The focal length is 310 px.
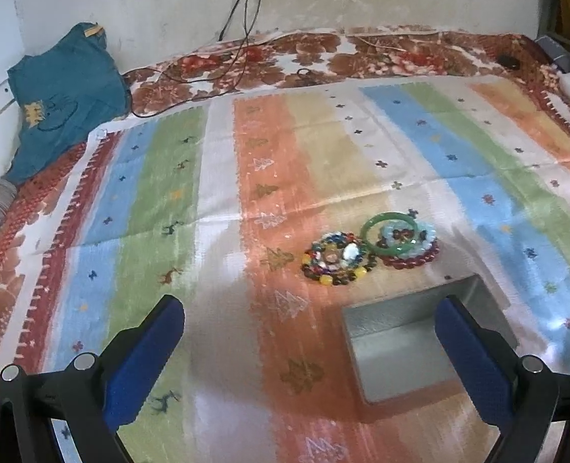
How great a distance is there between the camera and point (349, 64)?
2.594 ft

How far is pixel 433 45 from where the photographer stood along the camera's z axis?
2.661 feet

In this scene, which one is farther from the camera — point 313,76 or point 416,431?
point 313,76

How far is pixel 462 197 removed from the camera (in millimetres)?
410

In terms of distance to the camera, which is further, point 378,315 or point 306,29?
point 306,29

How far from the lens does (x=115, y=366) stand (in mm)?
71

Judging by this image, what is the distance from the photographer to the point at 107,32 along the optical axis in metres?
0.788

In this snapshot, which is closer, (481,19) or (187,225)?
(187,225)

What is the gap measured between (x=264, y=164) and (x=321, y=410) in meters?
0.389

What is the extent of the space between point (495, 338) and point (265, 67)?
2.979 feet

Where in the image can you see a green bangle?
(392, 234)

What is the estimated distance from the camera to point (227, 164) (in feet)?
1.710

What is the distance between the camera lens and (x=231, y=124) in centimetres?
61.2

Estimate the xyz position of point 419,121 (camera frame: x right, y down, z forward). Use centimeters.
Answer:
(27.8, -22.9, 57.2)

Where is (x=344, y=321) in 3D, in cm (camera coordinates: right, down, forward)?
(5.0, 7.7, 25.3)

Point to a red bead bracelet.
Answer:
(412,256)

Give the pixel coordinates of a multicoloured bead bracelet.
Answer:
[337, 259]

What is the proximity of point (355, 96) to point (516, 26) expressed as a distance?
97.7cm

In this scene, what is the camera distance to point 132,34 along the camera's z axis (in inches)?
32.13

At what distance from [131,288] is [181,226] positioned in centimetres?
11.7
